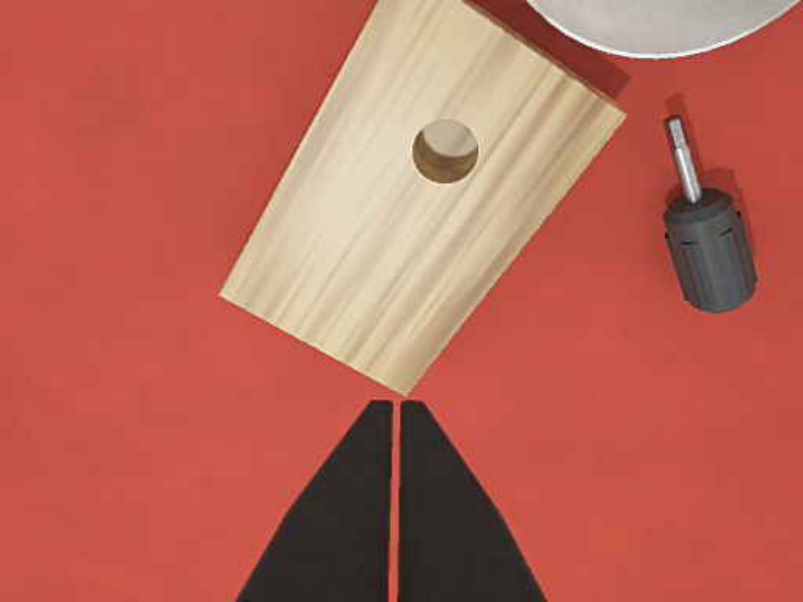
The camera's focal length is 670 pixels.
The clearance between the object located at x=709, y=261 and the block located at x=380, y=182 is 1.4 centimeters.
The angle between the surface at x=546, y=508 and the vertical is 90°.
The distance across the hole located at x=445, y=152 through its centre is 2.2 centimeters.
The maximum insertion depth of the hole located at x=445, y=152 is 1.5 centimeters.
